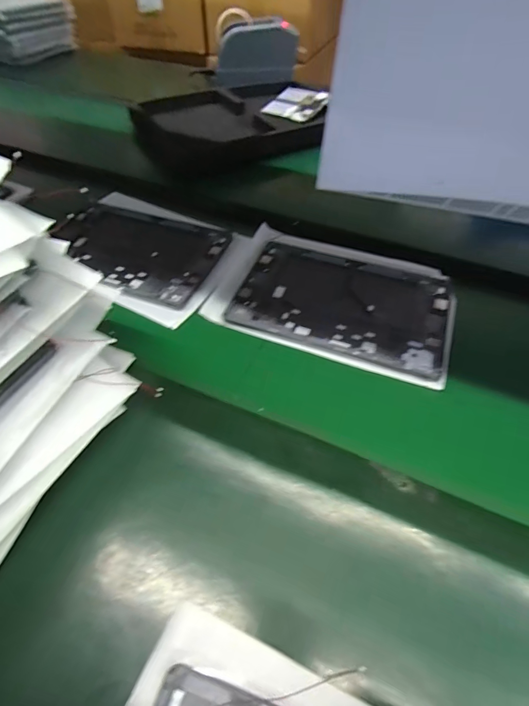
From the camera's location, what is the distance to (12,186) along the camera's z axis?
58.9cm

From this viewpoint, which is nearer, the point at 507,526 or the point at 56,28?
the point at 507,526

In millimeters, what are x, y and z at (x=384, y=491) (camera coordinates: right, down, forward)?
(102, 118, 324)

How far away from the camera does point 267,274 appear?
514mm

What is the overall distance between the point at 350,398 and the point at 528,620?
294mm

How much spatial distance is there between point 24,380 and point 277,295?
0.969 ft

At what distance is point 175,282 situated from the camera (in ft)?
1.652

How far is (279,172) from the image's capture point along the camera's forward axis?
887 mm

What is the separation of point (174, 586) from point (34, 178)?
0.653 m

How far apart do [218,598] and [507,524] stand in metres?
0.239

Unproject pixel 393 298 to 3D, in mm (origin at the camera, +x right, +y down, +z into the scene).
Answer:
(166, -70, 489)

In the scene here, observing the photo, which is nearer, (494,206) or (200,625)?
(200,625)

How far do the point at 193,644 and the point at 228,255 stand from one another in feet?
1.411

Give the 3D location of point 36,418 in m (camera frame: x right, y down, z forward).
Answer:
(-0.179, 0.052, 0.299)

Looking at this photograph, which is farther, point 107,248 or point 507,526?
point 107,248

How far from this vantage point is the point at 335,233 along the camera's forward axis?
107.1cm

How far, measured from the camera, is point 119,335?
1.453 feet

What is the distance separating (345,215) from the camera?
1040mm

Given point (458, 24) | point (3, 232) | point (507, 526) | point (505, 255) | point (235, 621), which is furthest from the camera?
point (505, 255)

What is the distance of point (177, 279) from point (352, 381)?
27.4cm

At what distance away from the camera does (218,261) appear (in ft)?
1.719

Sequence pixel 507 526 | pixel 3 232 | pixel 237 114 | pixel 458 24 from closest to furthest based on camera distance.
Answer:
pixel 3 232 → pixel 507 526 → pixel 458 24 → pixel 237 114

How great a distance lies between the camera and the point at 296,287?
502mm
